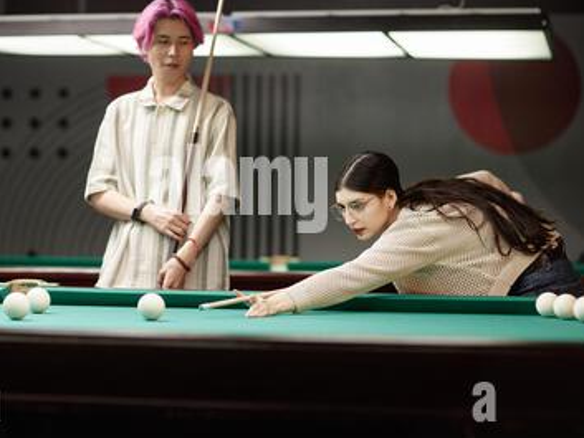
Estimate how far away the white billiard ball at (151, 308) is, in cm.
284.8
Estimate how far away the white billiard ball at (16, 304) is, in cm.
283.6
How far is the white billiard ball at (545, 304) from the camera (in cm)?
303.7
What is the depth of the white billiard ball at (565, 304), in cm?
296.7
